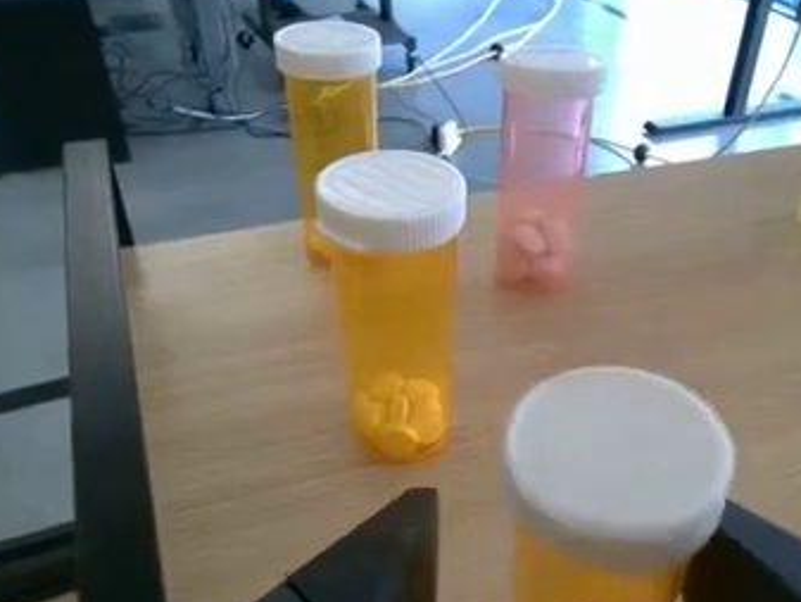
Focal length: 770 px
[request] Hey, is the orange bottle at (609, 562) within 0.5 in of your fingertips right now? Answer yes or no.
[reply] no
